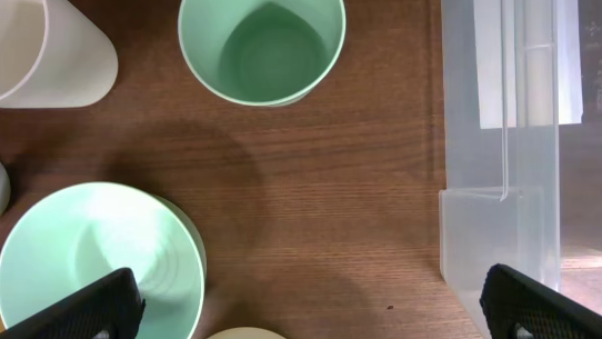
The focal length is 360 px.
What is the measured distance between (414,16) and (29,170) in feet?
0.963

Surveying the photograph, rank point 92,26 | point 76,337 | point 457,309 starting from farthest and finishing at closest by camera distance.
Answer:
point 457,309 > point 92,26 > point 76,337

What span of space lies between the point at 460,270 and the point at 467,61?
0.147m

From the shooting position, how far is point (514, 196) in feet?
0.812

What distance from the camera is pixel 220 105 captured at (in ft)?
0.833

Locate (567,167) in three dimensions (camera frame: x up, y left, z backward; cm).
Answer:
(0.2, -18.7, -24.4)

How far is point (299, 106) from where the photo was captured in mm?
252

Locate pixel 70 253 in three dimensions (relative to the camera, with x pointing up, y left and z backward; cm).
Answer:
(-5.8, 15.8, -25.4)

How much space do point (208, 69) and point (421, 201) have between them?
16.5cm

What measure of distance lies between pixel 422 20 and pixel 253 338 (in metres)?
0.241

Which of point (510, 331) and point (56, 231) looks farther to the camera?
point (56, 231)

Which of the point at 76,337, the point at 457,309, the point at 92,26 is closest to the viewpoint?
the point at 76,337

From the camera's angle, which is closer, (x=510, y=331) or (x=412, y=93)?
(x=510, y=331)

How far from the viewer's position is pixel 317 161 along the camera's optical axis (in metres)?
0.253

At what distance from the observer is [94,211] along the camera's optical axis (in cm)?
25.0

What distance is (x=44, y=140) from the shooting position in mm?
260

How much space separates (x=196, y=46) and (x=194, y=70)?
2.1 cm

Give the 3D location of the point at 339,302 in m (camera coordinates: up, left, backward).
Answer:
(-0.094, -0.027, -0.257)

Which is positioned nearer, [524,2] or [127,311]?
[127,311]

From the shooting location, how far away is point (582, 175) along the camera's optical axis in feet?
0.800

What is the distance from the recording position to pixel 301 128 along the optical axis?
9.94 inches

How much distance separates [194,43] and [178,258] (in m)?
0.150

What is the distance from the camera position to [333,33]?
0.601ft
